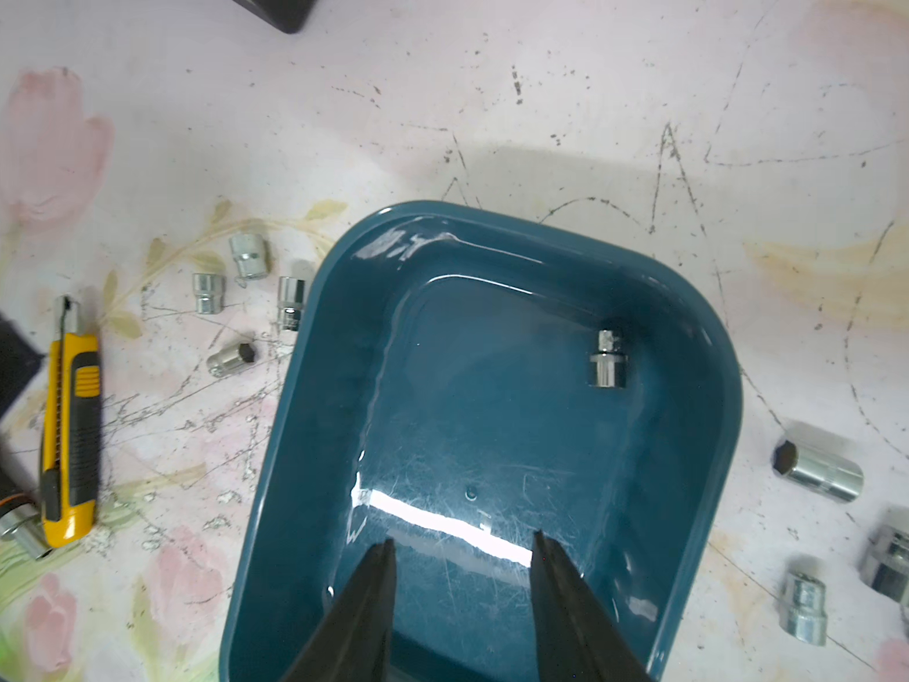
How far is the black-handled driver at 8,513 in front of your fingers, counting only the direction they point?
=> 0.13 metres along the approach axis.
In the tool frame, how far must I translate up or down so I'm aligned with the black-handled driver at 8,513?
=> In the end effector's frame, the vertical correction needed to align with the black-handled driver at 8,513 is 0.13 metres down.
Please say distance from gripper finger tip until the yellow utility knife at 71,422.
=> About 0.31 metres from the yellow utility knife at 71,422.
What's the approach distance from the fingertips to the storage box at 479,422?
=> Approximately 0.11 metres.
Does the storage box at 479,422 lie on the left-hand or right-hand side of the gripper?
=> My answer: right.
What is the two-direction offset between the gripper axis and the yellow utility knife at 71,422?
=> The sideways and vertical offset from the gripper's axis to the yellow utility knife at 71,422 is 0.26 metres left and 0.07 metres down.
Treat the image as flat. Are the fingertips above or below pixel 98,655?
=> In the image, the fingertips are above pixel 98,655.
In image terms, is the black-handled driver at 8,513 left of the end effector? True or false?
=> True.
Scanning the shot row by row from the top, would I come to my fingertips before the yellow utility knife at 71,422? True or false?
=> False.
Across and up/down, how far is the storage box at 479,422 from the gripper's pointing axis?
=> To line the gripper up with the storage box at 479,422 in its own frame, it should move 0.01 metres right and 0.04 metres down.
